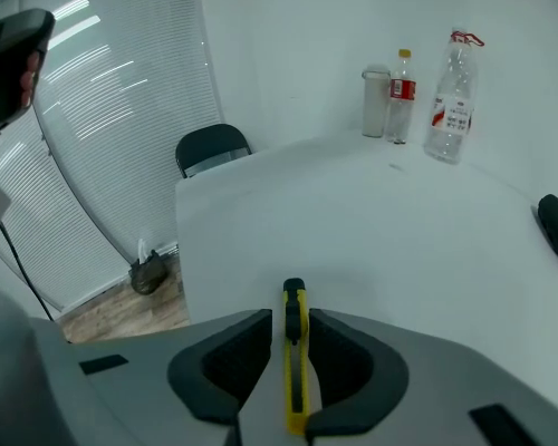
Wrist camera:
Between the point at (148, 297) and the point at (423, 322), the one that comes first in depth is the point at (423, 322).
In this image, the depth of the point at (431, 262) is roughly 12.5 centimetres.
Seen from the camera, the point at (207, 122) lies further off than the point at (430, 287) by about 89.8 centimetres.
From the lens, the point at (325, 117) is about 60.4 centimetres away.
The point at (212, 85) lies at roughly 87.7 centimetres from the camera.
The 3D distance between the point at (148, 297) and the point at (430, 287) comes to 180.3 centimetres.
